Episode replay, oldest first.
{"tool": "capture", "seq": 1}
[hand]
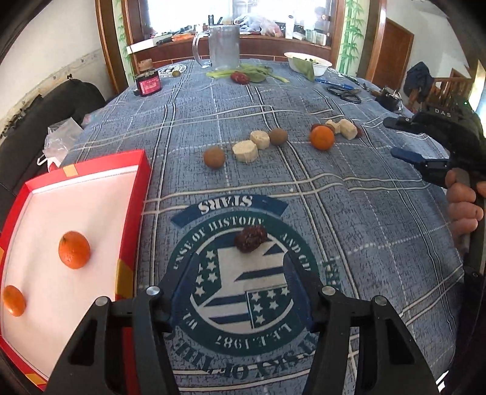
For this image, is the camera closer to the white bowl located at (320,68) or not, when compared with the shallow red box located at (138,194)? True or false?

False

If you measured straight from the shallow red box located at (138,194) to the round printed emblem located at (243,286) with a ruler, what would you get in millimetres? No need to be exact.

122

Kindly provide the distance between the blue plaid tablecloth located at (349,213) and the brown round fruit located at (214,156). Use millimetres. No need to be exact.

147

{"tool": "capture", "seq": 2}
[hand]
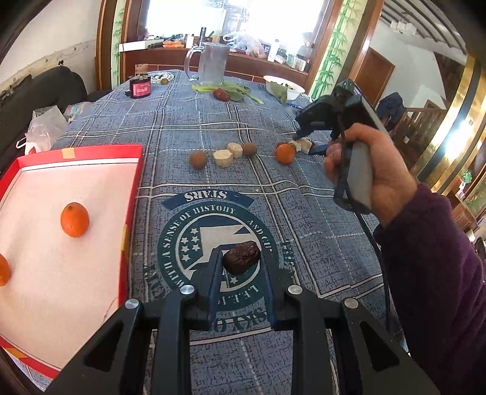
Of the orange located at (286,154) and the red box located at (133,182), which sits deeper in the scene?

orange

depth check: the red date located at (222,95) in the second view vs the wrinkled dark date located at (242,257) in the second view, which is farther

red date

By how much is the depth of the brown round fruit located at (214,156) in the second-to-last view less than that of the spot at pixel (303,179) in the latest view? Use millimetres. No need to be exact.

91

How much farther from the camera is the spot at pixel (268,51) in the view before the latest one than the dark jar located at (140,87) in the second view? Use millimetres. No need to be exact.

369

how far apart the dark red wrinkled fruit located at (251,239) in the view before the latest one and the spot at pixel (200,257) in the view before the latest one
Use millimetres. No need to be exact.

42

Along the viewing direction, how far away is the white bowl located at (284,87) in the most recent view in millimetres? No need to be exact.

493

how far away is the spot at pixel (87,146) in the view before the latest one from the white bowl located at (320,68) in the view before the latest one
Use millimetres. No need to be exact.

604

